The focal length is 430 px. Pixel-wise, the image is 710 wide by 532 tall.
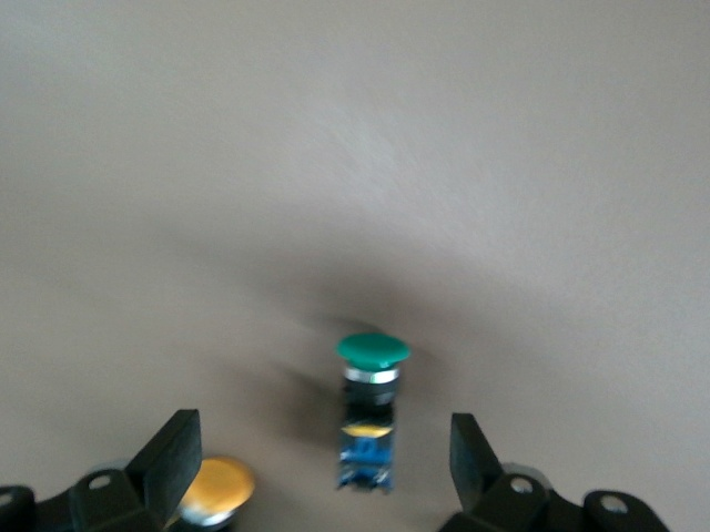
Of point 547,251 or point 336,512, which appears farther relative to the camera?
point 336,512

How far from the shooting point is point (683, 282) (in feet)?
0.78

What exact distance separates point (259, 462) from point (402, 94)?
0.776 ft

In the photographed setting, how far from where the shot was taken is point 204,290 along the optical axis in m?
0.26

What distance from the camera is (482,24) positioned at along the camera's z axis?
0.758 feet

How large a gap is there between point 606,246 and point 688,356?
79 mm

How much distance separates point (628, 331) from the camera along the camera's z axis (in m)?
0.24

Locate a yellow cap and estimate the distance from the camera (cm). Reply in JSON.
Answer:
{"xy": [216, 488], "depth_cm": 24.3}

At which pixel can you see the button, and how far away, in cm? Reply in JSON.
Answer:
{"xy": [373, 353], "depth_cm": 22.8}

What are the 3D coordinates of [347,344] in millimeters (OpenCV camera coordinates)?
(-6, 42, 237)

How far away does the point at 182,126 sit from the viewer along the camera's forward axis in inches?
9.78

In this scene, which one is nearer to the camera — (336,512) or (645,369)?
(645,369)

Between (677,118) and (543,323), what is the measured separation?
0.13m

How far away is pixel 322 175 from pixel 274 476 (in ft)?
0.61

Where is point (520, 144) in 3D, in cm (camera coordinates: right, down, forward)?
(9.0, -6.8, 23.6)

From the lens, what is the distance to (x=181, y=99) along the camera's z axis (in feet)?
0.81

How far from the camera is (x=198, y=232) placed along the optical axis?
0.834 feet

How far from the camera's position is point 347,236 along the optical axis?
0.25m
